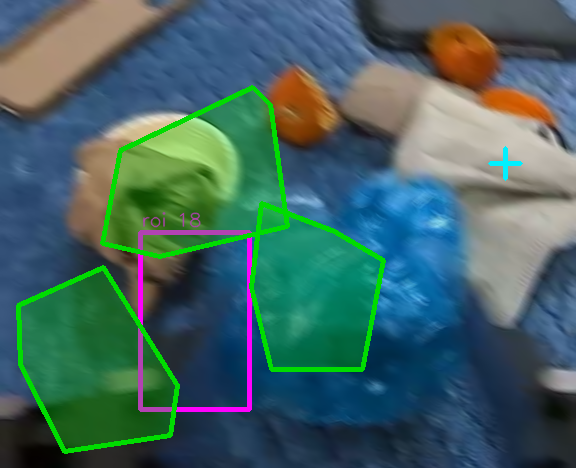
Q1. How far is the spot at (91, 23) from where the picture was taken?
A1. Close to 24.7 cm.

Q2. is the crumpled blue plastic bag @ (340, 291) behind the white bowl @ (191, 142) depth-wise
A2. No.

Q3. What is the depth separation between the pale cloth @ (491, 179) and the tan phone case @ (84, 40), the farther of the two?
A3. Something like 8.4 cm.

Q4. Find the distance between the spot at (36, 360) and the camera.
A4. 13.2 cm, roughly.

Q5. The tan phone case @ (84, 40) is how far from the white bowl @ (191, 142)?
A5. About 12.6 cm apart.

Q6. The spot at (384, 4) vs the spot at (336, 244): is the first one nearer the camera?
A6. No.

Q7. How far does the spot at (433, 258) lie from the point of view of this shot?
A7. The camera is 11.0 cm from the spot at (433, 258).

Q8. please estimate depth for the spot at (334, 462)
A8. Estimated at 11.8 cm.

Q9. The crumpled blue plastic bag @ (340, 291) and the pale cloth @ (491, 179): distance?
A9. About 8.3 cm apart.

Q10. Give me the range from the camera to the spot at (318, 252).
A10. Its depth is about 10.8 cm.

